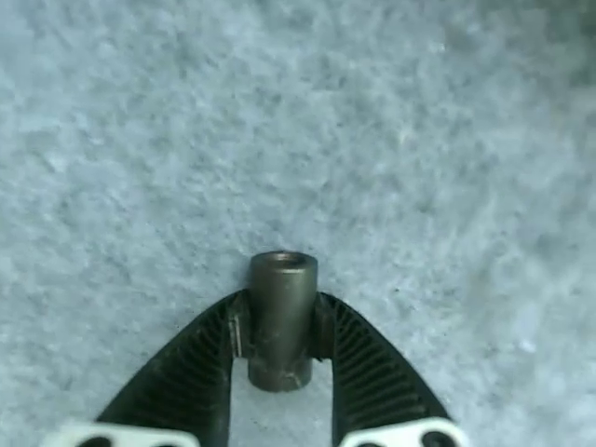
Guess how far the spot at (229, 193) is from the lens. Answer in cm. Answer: Its depth is about 11.1 cm.
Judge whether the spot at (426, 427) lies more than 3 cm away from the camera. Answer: yes
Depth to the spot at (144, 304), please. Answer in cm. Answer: Close to 12.2 cm.
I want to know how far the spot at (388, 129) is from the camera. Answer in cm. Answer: About 10.4 cm.
